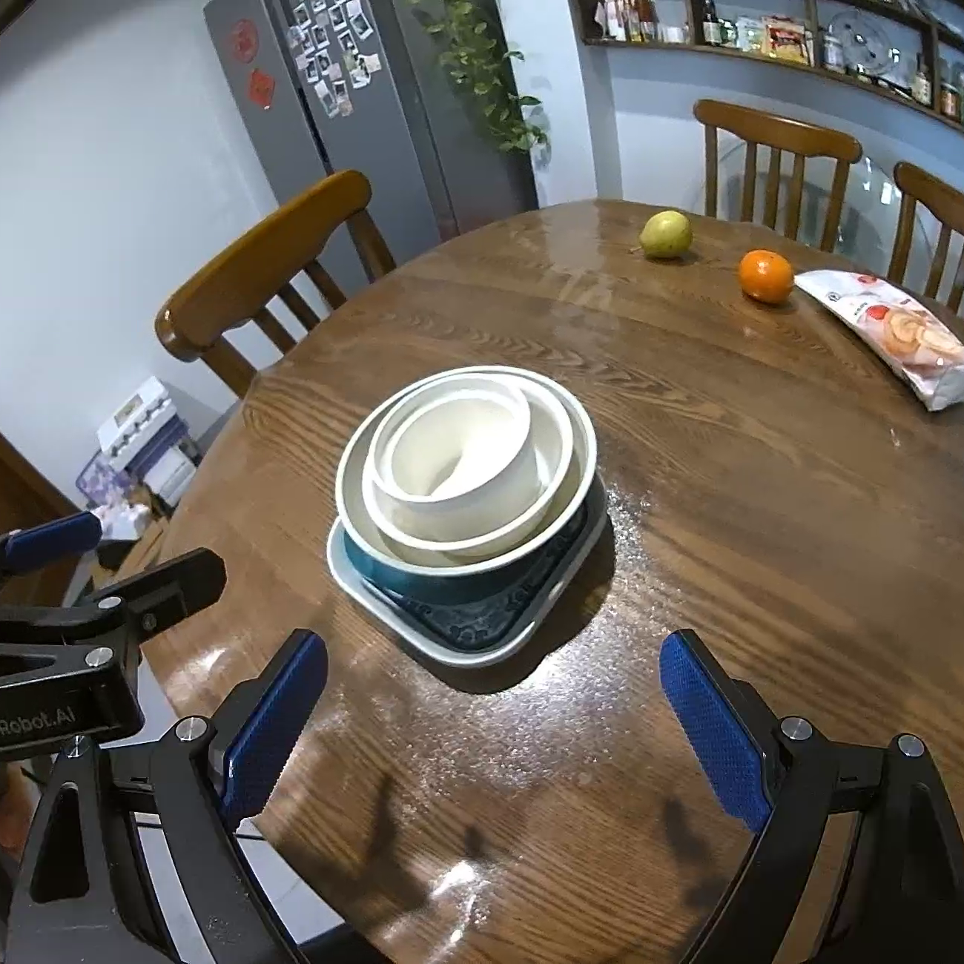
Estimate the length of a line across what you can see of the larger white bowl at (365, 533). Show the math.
Physical size ≈ 14.3 cm
Edges: (336, 501), (596, 442)
Apparent size = √((596 - 336)² + (501 - 442)²) = 267 px
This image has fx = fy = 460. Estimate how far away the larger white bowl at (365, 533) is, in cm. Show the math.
Distance from the camera = focal length · physical size / apparent size = 460 · 14.3 / 267 = 24.6 cm
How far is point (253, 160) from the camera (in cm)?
123.6
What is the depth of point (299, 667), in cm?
9.8
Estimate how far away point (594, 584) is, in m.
0.262
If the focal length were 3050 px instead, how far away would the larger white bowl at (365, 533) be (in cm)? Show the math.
Distance from the camera = focal length · physical size / apparent size = 3050 · 14.3 / 267 = 163.4 cm
